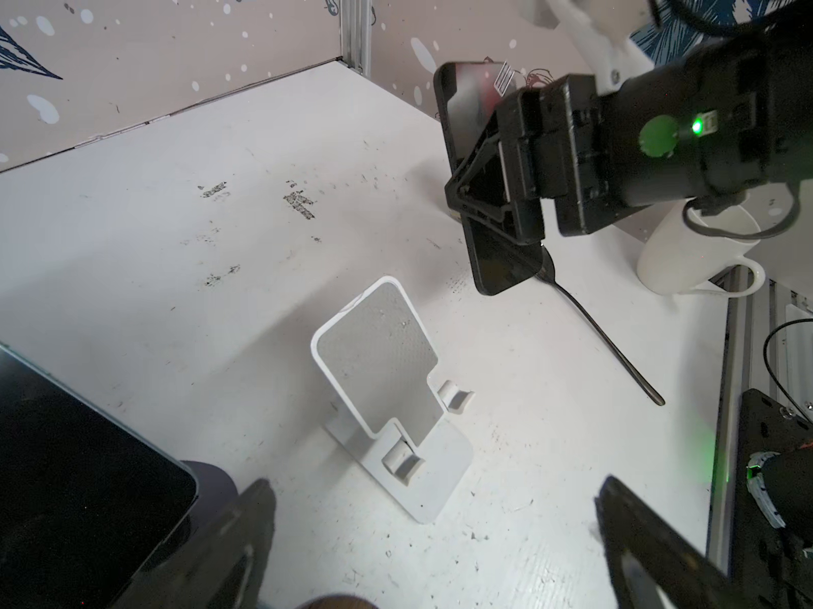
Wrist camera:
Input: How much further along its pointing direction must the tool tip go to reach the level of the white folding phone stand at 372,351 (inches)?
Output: About 3.9 inches along the axis.
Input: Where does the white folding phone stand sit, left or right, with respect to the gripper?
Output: The answer is left.
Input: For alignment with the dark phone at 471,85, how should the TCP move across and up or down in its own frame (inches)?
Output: It's 1.0 inches to the right and 4.1 inches up.
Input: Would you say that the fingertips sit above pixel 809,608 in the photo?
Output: Yes.
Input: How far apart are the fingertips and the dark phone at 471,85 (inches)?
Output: approx 9.0 inches
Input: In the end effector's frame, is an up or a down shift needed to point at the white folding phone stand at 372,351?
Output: The gripper should go down.
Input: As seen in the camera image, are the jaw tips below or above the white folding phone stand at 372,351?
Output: In the camera image, the jaw tips are below the white folding phone stand at 372,351.
